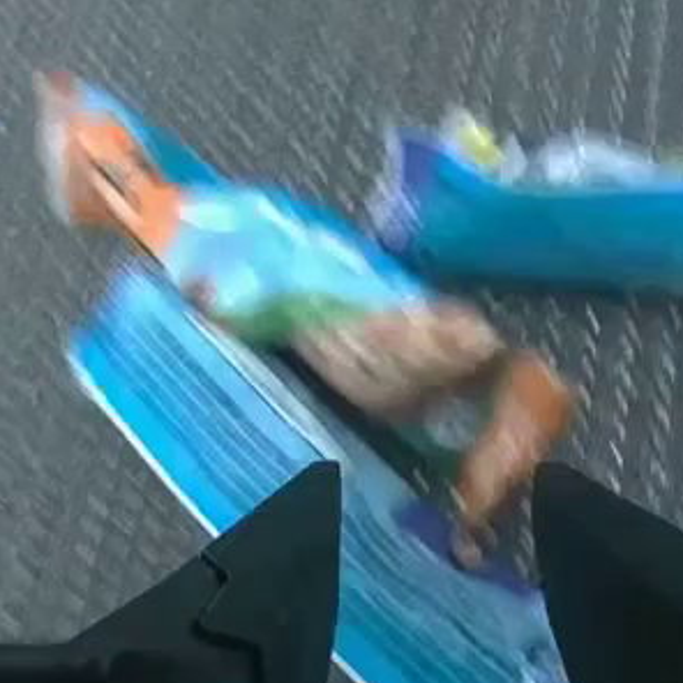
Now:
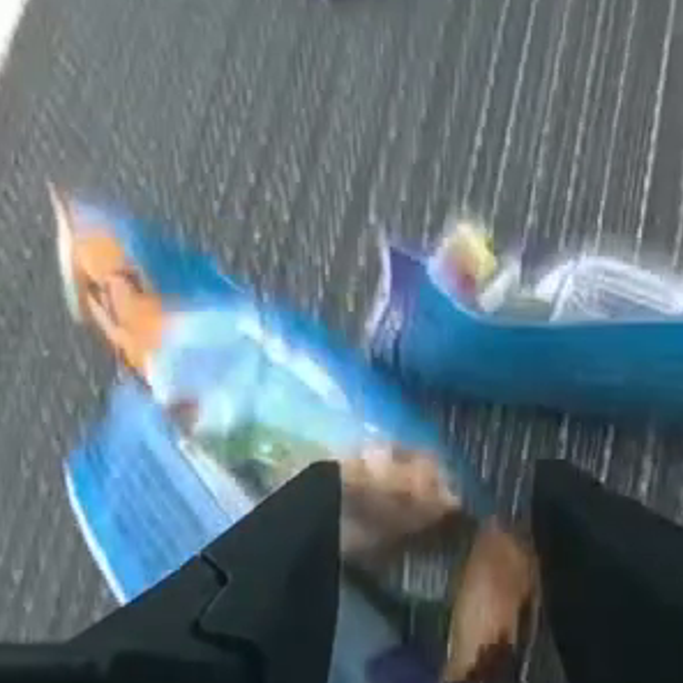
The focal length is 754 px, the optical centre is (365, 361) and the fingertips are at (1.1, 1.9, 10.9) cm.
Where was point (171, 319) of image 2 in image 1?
[187, 204]
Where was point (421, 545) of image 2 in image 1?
[448, 395]
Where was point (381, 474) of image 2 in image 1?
[420, 330]
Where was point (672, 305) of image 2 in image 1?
[669, 175]
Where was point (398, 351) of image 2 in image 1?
[412, 233]
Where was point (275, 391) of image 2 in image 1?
[302, 267]
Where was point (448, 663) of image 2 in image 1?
[463, 507]
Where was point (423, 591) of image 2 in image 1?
[446, 438]
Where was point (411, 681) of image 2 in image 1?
[433, 530]
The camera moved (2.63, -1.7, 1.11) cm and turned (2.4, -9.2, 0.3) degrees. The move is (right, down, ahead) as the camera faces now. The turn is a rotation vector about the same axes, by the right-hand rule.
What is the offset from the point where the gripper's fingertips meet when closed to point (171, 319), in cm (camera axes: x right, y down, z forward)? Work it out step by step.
Match in image 1: (187, 204)
Lens distortion: small
Without the rotation = (187, 204) rotated by (-2.4, 9.2, -0.3) degrees = (311, 241)
Disparity in x = 311 - 171 = 140 px
Pixels from centre = 311 - 365 = -54 px
Depth = (focal length · move right - pixels from centre · move ahead) / disparity = (754 · 2.63 - (-54) · 1.11) / 140 = (1983.02 - (-59.94)) / 140 = 2042.96 / 140 = 14.6 cm
Right of the camera = (x - centre x) · depth / focal length = (171 - 365) · 14.6 / 754 = -3.8 cm
Down from the camera = (y - centre y) · depth / focal length = (319 - 361) · 14.6 / 754 = -0.8 cm
From the fingertips = (right, down, depth) - fingertips = (-3.8, -0.8, 14.6) - (1.1, 1.9, 10.9) = (-4.9, -2.7, 3.7) cm
Is that point where the fingertips would close? no
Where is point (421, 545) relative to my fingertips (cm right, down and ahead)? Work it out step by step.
Match in image 1: (448, 395)
Lens distortion: small
Without the rotation = (448, 395) rotated by (-2.4, 9.2, -0.3) degrees = (575, 428)
Disparity in x = 575 - 421 = 154 px
Pixels from centre = 575 - 365 = 210 px
Depth = (focal length · move right - pixels from centre · move ahead) / disparity = (754 · 2.63 - 210 · 1.11) / 154 = (1983.02 - 233.1) / 154 = 1749.92 / 154 = 11.4 cm
Right of the camera = (x - centre x) · depth / focal length = (421 - 365) · 11.4 / 754 = 0.8 cm
Down from the camera = (y - centre y) · depth / focal length = (545 - 361) · 11.4 / 754 = 2.8 cm
From the fingertips = (right, down, depth) - fingertips = (0.8, 2.8, 11.4) - (1.1, 1.9, 10.9) = (-0.3, 0.9, 0.5) cm
Is that point where the fingertips would close? maybe
